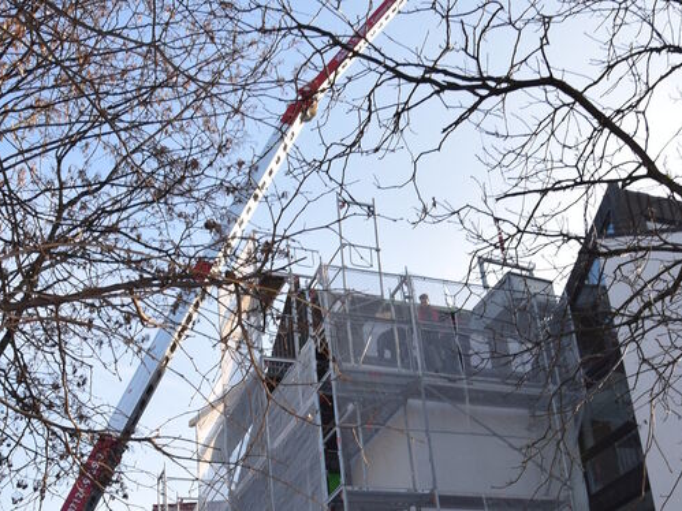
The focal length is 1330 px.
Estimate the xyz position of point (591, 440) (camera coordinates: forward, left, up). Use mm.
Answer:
(17600, -3319, -2458)

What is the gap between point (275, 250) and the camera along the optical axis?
5.66 meters

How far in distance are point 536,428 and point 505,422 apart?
49 centimetres

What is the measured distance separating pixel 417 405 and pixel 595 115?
13104mm

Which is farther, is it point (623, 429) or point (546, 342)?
point (623, 429)

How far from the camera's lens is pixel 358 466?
60.2 ft

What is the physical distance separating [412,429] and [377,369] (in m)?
0.96

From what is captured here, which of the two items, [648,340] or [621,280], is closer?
[621,280]

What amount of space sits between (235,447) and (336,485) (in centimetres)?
309

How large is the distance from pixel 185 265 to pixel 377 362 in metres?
12.9

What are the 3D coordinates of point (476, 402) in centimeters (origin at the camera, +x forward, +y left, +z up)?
(1924, -196, -213)

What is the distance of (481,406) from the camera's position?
63.1 feet

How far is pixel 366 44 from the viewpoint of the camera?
602 centimetres

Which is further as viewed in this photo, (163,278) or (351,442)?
(351,442)

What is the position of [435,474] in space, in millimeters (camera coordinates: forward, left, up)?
(17834, -1267, -2947)

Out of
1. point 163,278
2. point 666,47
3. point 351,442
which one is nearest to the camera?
point 163,278

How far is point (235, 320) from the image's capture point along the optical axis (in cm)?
593

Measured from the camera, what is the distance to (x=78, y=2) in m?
6.82

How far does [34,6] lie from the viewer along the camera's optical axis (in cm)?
631

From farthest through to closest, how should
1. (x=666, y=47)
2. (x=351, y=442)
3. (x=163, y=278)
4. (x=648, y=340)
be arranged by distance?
(x=351, y=442)
(x=648, y=340)
(x=666, y=47)
(x=163, y=278)

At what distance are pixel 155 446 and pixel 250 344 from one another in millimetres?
570

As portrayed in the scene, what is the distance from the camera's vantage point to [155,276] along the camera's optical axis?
213 inches

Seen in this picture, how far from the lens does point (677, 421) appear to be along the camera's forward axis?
1506 centimetres
